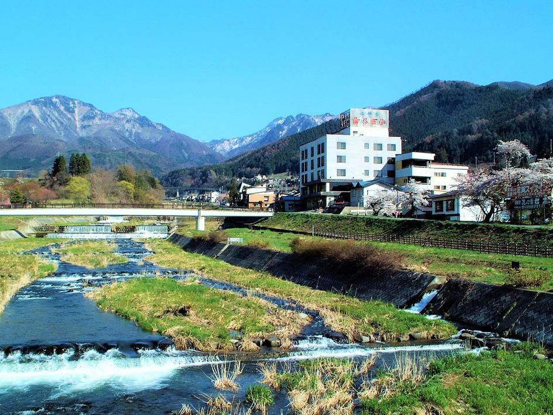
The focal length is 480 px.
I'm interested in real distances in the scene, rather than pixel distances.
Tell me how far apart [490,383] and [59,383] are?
11.7 m

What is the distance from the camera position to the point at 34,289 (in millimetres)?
29241

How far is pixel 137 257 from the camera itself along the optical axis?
4820 cm

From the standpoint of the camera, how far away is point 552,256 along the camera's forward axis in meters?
26.9

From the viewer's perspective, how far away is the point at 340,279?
29494 millimetres

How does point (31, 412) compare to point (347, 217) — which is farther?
point (347, 217)

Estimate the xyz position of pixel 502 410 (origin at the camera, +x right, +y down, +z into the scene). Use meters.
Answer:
(5.05, 4.55, 10.88)

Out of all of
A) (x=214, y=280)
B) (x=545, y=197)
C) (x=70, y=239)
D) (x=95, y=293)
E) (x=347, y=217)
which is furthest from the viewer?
(x=70, y=239)

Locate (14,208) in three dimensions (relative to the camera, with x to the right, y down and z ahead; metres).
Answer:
(-38.60, 0.14, 70.92)

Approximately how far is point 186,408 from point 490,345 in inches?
422

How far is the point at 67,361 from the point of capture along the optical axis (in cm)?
1524

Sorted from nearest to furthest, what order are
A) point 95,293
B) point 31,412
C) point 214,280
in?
point 31,412 → point 95,293 → point 214,280

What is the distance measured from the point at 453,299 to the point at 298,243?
17.7m

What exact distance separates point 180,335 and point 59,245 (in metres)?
49.5

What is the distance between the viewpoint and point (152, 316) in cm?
2113

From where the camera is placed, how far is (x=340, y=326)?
1943 cm

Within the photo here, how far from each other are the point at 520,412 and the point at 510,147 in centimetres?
5429

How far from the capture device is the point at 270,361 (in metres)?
15.6

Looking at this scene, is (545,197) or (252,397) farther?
(545,197)

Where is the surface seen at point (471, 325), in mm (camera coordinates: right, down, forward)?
(7966, 4832, 19863)

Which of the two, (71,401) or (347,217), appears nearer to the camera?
(71,401)

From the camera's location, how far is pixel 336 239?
4165cm

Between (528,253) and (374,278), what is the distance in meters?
9.20
